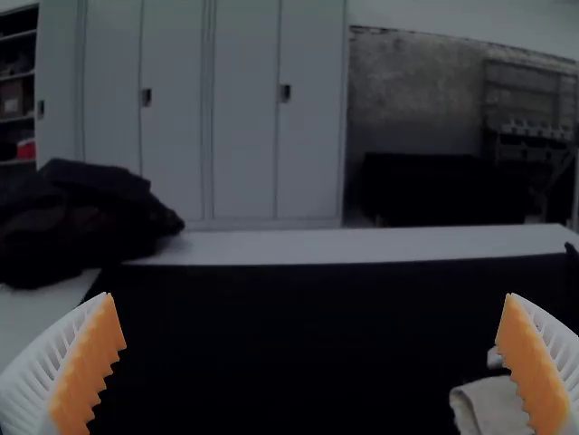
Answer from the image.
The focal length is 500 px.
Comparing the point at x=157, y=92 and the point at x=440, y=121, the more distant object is the point at x=440, y=121.
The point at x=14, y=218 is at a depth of 0.74 meters.
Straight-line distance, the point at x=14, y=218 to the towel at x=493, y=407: 0.81 meters.
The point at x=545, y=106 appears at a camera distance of 4.03 meters.
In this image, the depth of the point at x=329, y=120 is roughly 3.45 meters.
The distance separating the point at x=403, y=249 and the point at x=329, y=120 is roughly 2.54 meters.
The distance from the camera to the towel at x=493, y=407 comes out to 0.47 meters.
